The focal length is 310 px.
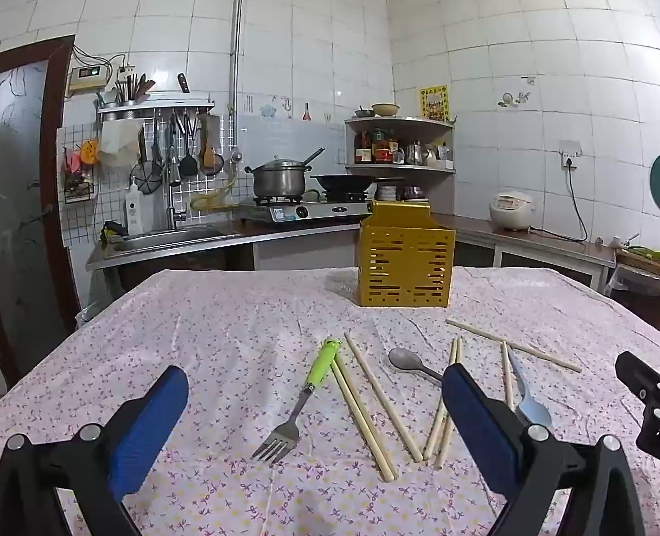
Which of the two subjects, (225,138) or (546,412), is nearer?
(546,412)

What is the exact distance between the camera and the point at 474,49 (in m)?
1.548

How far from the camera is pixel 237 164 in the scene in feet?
4.899

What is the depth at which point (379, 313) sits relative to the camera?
468mm

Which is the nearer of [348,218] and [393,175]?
[348,218]

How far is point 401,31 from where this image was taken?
6.398ft

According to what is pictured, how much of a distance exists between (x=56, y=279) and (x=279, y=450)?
1549 millimetres

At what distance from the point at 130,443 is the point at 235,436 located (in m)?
0.189

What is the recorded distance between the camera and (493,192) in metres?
1.750

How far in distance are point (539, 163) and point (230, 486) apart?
6.599 ft

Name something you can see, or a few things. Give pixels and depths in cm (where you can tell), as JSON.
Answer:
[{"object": "sink", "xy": [169, 239]}, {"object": "grey spoon", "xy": [408, 362], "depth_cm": 32.6}, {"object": "yellow slotted utensil holder", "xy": [406, 264], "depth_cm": 47.9}, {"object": "green-handled fork", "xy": [301, 403], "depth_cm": 26.7}, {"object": "pot", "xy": [279, 179], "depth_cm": 133.2}, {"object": "dark door", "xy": [14, 204]}]

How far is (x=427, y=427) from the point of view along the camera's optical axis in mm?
236

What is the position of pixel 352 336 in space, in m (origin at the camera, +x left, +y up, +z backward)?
(-0.030, -0.090, -0.399)

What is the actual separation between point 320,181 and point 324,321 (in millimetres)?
1314

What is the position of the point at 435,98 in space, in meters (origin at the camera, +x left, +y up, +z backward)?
(-0.786, 1.239, -1.919)

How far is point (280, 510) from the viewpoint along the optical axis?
154 millimetres

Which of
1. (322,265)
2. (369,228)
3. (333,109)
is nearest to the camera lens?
(369,228)

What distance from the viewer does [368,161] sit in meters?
1.995
